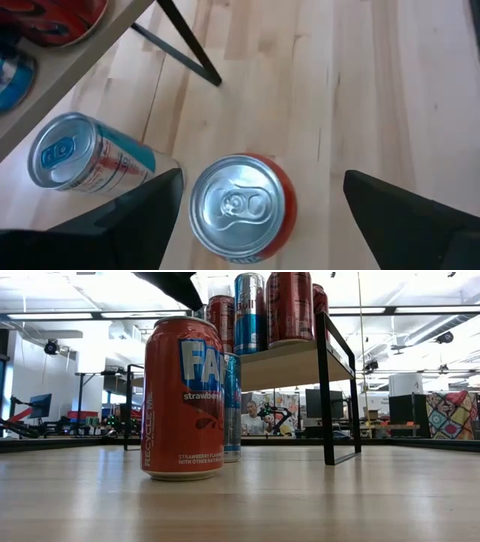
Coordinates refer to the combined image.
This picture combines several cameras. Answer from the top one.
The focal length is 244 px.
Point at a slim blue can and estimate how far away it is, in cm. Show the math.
Pixel: (83, 156)
Endpoints: (90, 193), (100, 121)
Size in pixels = √((100 − 90)² + (193 − 121)²) = 73 px
True size ≈ 4.8 cm
Distance from the camera = focal length × true size / size in pixels = 244 × 4.8 / 73 = 16.0 cm
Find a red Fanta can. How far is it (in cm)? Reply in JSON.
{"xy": [241, 208], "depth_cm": 12.7}
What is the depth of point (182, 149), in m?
0.28
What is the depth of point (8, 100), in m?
0.15
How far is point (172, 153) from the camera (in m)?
0.28
